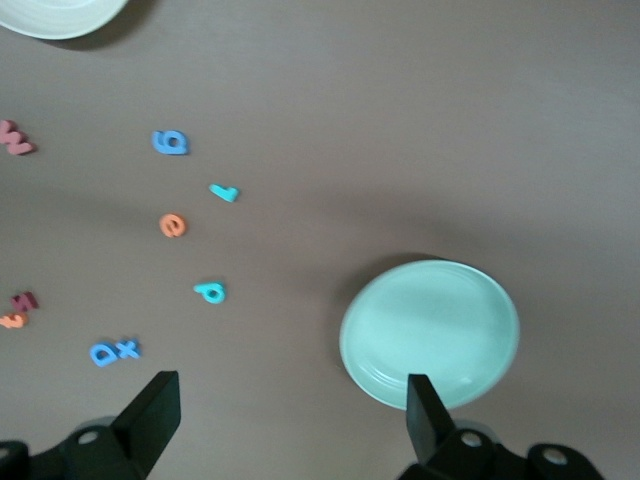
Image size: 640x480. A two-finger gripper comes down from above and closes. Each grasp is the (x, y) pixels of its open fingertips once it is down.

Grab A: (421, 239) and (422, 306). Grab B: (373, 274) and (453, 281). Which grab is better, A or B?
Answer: A

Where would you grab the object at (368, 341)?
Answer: [[408, 313], [419, 240]]

